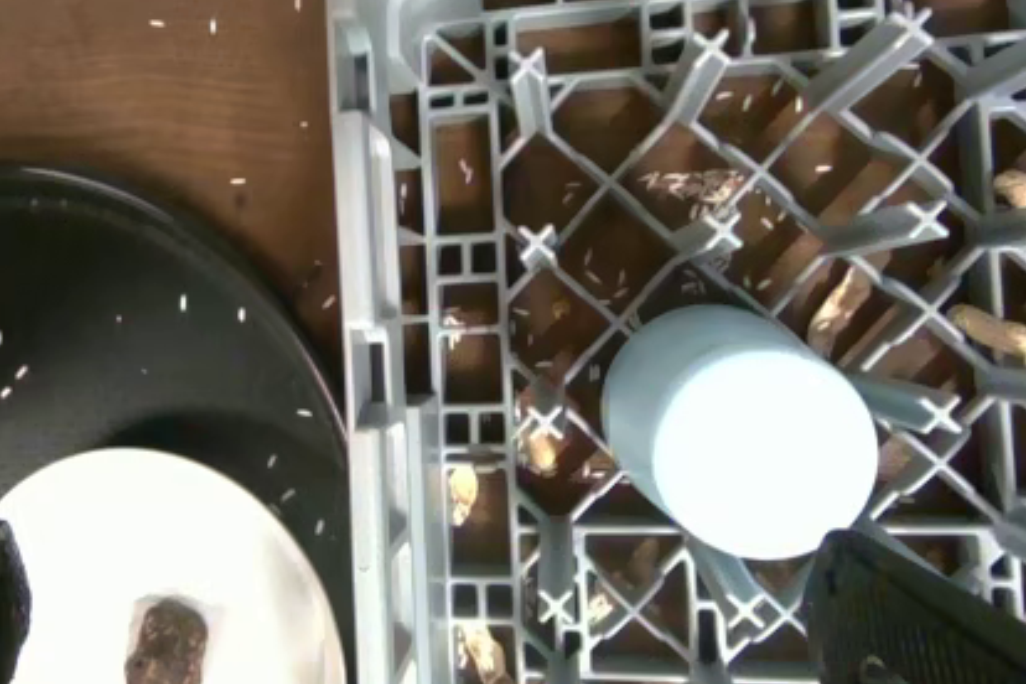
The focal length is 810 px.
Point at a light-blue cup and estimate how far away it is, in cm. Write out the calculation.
Location: (739, 425)
Endpoints: (672, 516), (806, 350)
Span in the image = √((806 − 672)² + (516 − 350)²) = 213 px
True span ≈ 5.6 cm
Depth = focal length × true span / span in the image = 810 × 5.6 / 213 = 21.3 cm
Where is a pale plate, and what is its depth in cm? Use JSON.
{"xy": [144, 531], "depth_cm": 35.1}
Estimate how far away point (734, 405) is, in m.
0.209
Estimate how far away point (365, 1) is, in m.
0.260
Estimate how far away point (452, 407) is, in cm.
31.8
